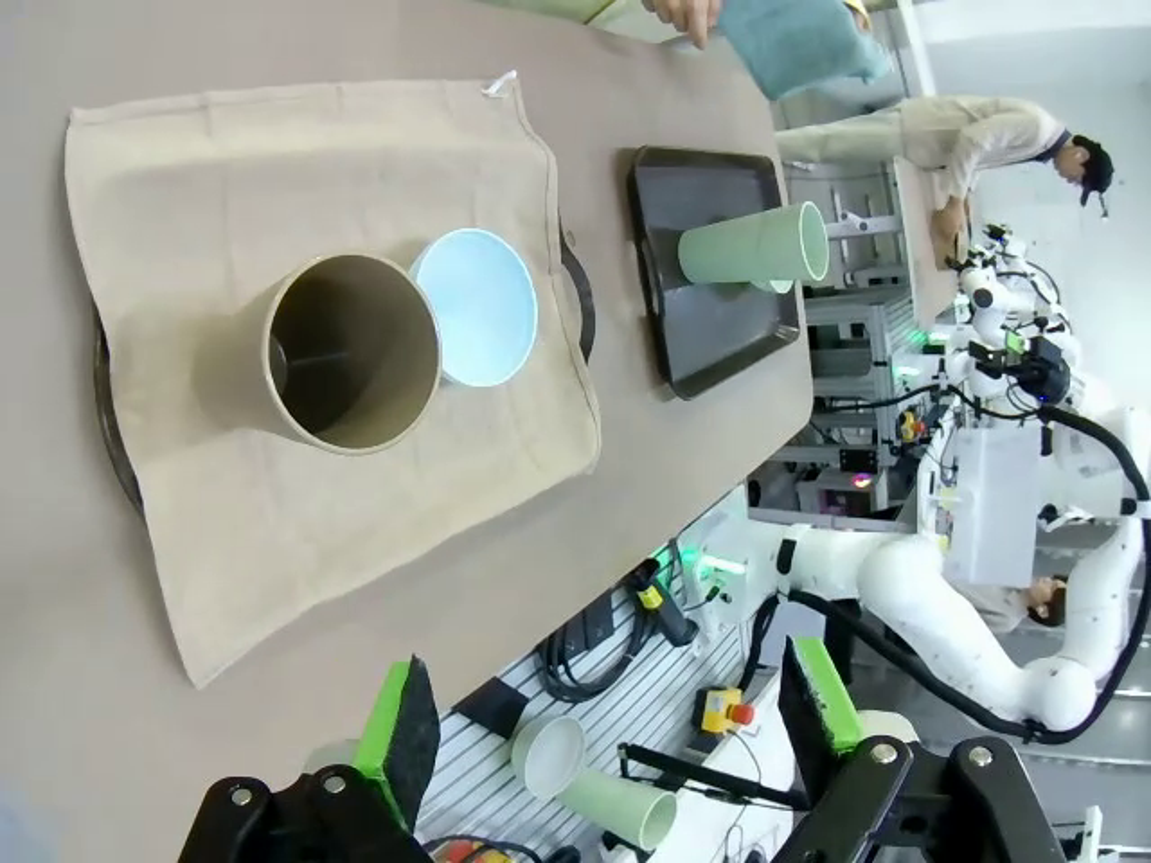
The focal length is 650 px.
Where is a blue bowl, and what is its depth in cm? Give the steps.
Pixel: (473, 277)
Endpoints: (456, 230), (505, 381)
Size in the image = sqrt((505 - 456)^2 + (381 - 230)^2) = 159 px
Physical size: about 11.3 cm
Distance = focal length * physical size / size in the image = 650 * 11.3 / 159 = 46.2 cm
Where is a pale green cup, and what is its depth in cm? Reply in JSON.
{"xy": [774, 247], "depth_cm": 64.7}
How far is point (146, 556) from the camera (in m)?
0.330
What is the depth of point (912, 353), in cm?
239.7
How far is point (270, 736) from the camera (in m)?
0.390
